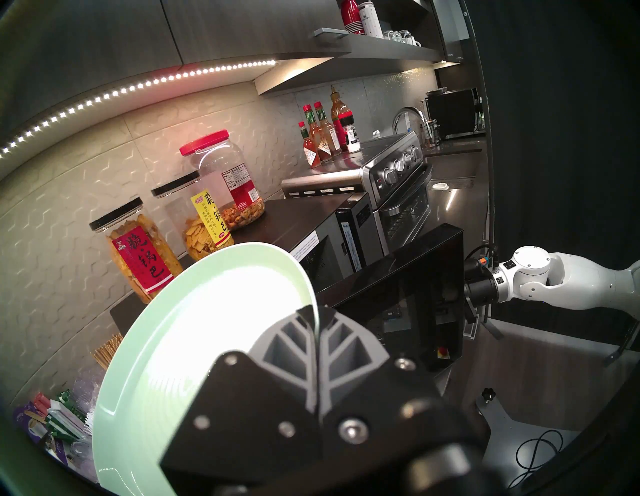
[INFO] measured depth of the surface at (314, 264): 0.56 m.
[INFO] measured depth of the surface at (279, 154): 0.84 m.
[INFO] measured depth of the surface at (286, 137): 0.86 m.
